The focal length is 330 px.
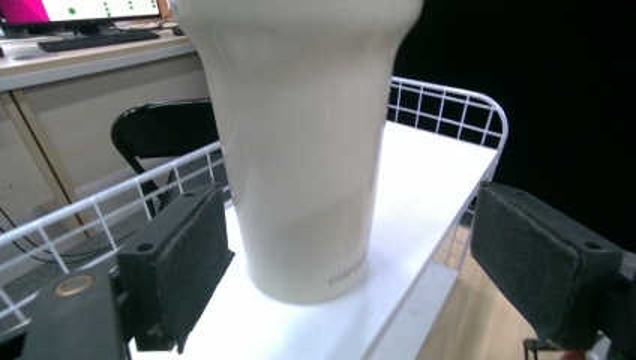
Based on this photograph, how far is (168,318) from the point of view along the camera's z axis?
0.225 ft

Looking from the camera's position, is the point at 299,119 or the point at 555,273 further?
the point at 299,119

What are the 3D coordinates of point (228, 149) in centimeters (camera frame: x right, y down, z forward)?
(-4.0, -1.4, 14.6)

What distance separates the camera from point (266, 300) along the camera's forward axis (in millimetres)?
188

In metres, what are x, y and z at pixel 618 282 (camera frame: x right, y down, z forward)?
(0.060, 0.020, 0.064)

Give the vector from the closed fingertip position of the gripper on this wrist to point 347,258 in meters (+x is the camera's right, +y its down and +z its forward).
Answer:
(0.006, 0.034, 0.059)

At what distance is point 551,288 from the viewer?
7.0cm

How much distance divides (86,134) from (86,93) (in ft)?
0.543

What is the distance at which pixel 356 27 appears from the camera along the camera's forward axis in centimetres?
10.7

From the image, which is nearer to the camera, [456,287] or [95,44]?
[456,287]

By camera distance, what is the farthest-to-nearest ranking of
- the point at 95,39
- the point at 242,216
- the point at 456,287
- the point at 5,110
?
the point at 95,39
the point at 5,110
the point at 456,287
the point at 242,216

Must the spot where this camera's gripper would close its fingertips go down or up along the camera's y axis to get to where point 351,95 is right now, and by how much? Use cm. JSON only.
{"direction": "up", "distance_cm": 4.0}

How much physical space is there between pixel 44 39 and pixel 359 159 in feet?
5.982

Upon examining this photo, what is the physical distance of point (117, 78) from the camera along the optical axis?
136.1cm

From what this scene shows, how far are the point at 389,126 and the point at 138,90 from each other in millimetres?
1428

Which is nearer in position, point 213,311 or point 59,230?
point 213,311

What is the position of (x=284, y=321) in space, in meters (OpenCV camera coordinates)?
(-0.018, 0.077, 0.176)

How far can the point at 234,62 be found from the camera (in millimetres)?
115

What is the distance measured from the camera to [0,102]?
107.8 cm

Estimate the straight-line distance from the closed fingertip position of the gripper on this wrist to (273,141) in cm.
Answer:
3.9

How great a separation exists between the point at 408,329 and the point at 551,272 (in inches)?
13.58

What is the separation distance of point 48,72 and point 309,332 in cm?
144.7

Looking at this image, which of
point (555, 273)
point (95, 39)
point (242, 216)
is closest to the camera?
point (555, 273)

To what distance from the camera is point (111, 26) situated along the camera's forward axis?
1.640m

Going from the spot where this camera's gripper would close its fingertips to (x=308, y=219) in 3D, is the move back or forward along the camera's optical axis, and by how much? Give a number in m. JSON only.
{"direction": "forward", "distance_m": 0.036}

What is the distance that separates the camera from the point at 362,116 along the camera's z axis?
13.3cm

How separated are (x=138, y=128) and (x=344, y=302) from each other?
74.9cm
